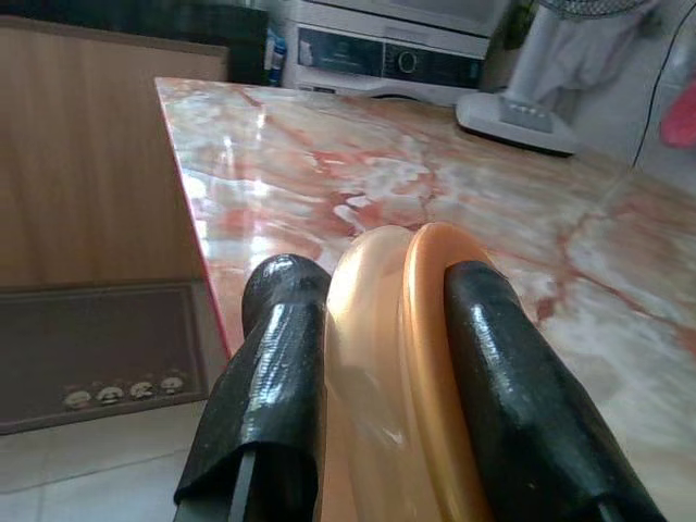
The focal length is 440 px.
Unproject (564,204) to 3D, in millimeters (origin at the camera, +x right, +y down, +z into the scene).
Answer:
(264, -74, 563)

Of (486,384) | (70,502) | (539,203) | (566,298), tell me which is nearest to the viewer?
(486,384)

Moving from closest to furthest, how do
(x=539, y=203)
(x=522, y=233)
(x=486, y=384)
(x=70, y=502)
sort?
(x=486, y=384) < (x=522, y=233) < (x=539, y=203) < (x=70, y=502)

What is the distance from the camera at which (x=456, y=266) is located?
89mm

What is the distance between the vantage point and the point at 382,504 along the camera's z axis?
2.79 inches

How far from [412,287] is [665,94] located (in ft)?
3.412

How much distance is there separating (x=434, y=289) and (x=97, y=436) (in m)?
1.053

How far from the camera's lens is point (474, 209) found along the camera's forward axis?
483 millimetres

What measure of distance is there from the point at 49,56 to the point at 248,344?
1109 millimetres

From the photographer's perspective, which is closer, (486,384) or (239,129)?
(486,384)

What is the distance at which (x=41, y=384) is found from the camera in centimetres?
96.6

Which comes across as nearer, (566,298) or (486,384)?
(486,384)

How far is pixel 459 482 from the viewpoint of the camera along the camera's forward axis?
2.41 inches

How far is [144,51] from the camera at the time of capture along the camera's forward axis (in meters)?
0.931

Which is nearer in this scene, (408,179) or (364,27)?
(408,179)

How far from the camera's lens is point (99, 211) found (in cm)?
108.0

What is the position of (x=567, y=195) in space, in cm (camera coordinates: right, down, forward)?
(28.3, -9.1, 59.8)

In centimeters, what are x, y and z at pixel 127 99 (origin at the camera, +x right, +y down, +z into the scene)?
(-50.6, -36.1, 96.8)

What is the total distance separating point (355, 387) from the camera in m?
0.077

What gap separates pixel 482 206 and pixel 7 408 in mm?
1032

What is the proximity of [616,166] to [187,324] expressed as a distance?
3.479ft

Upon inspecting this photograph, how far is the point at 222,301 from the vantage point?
0.267 meters

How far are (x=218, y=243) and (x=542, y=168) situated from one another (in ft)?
1.857
